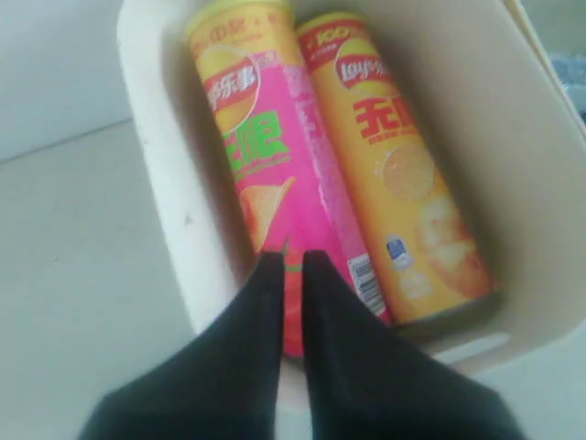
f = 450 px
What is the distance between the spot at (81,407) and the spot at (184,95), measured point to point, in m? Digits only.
0.250
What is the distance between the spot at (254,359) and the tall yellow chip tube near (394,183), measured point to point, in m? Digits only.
0.185
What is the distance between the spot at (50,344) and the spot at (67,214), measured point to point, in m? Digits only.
0.109
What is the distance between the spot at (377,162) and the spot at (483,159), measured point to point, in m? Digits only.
0.058
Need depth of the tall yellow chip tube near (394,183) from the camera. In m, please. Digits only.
0.244
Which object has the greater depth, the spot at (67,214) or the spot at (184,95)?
spot at (67,214)
